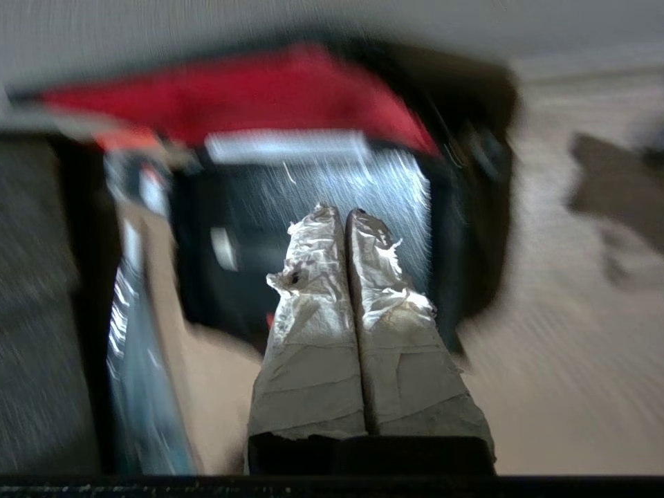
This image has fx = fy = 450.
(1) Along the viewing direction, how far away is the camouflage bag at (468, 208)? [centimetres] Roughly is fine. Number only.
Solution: 37
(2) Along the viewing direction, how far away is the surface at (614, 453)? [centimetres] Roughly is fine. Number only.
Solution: 50
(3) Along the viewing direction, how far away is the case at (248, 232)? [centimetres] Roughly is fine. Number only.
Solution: 48
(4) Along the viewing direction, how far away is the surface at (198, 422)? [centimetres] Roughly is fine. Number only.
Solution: 79
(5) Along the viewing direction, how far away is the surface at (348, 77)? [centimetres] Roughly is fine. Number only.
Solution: 26
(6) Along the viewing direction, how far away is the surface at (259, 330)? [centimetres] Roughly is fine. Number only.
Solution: 50
